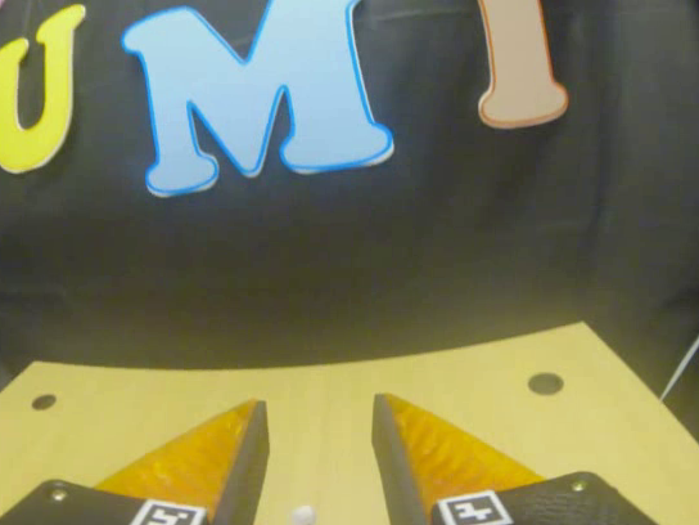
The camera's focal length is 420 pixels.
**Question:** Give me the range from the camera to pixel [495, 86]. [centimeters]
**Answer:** 47.6 centimeters

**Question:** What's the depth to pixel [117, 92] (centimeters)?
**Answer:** 51.0 centimeters

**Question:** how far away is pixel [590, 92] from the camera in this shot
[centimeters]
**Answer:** 47.7 centimeters

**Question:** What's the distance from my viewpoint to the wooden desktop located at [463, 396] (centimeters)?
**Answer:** 53.2 centimeters

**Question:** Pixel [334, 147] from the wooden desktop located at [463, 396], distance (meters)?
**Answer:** 0.405 meters

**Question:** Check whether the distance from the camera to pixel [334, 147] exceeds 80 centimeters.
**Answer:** no

